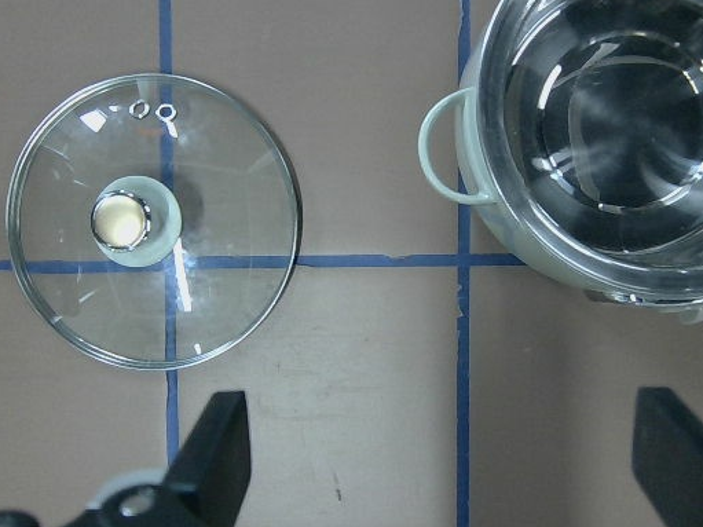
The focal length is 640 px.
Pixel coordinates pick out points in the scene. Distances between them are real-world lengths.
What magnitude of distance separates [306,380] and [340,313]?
0.062 meters

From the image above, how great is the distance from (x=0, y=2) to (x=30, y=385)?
311 millimetres

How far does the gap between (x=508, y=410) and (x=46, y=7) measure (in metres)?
0.490

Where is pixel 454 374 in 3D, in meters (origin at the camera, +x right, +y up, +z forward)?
(0.083, -0.089, 0.513)

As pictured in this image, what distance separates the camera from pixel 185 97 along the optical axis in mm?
517

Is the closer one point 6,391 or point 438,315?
point 438,315

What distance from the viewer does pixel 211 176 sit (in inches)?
20.47

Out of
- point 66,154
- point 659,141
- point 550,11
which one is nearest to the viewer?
point 550,11

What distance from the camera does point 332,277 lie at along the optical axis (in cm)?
51.8

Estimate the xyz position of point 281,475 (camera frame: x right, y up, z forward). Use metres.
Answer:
(-0.057, -0.172, 0.531)

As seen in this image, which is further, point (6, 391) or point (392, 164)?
point (6, 391)

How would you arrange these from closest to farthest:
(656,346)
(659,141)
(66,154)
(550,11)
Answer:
(550,11), (659,141), (656,346), (66,154)

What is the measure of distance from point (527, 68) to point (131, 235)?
298mm

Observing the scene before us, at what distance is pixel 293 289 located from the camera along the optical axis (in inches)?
20.52

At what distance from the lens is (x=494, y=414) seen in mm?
512

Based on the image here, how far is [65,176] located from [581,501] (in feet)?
1.605

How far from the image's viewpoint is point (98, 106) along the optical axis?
0.523m

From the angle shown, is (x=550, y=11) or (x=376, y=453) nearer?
(x=550, y=11)

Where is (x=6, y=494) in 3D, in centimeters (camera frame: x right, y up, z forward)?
(-28.4, -19.1, 55.2)

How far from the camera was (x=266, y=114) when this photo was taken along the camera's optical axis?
514mm

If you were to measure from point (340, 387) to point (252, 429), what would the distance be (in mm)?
80

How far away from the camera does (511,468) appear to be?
513 millimetres

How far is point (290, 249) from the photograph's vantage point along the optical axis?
0.517m
